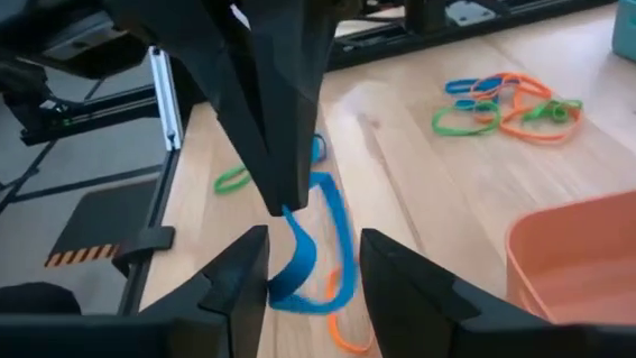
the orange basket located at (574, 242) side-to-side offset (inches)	7 right
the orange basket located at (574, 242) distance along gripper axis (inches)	4
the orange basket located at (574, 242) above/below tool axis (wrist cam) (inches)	2 down
